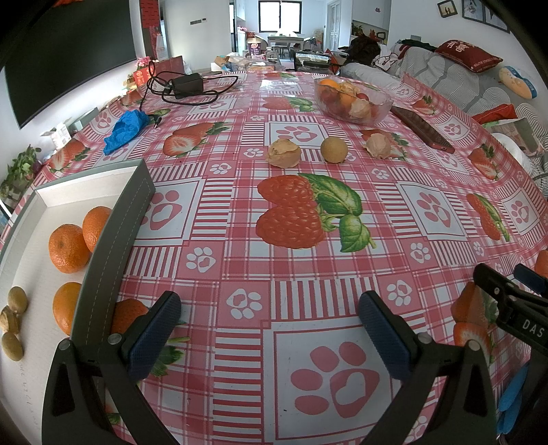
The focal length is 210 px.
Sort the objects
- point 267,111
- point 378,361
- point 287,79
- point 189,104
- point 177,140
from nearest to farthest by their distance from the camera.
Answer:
point 378,361 < point 177,140 < point 267,111 < point 189,104 < point 287,79

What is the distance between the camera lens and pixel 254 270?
4.86 inches

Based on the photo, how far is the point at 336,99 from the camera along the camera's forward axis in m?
0.232

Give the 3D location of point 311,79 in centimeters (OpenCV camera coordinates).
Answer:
(10.9, -39.7, 42.9)

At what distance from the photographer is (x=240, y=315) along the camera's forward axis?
10.7 centimetres

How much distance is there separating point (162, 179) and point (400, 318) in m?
0.210

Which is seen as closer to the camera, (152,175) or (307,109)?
(152,175)

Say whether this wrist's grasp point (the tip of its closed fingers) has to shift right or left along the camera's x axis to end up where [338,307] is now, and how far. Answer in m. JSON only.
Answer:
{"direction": "right", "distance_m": 0.039}

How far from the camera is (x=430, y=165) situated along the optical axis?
20.7 centimetres

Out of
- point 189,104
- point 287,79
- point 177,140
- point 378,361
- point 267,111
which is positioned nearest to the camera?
point 378,361

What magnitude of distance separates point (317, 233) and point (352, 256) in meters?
0.028

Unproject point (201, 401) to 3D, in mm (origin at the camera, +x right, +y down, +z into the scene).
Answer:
(-34, 84, 77)

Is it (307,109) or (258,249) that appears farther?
(307,109)

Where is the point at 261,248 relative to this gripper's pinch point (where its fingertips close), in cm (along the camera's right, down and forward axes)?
(-0.4, -2.6, 0.3)

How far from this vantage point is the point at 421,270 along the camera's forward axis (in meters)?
0.119

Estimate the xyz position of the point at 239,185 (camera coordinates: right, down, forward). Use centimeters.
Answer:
(-2.4, -4.0, 16.9)

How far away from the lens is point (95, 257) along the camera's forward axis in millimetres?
90

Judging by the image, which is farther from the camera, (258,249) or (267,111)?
(267,111)

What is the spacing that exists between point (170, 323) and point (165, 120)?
1.040 feet

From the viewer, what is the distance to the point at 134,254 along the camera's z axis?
129 mm

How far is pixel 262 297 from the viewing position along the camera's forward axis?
0.372 feet

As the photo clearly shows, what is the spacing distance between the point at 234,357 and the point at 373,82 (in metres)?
2.085

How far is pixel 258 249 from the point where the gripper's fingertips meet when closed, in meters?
0.026

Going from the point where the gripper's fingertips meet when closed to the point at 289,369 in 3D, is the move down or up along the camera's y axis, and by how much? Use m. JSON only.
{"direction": "down", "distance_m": 0.033}

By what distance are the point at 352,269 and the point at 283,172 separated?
4.06 inches

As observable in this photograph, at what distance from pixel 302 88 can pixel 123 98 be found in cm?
41.2

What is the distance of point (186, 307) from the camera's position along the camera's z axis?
10.8cm
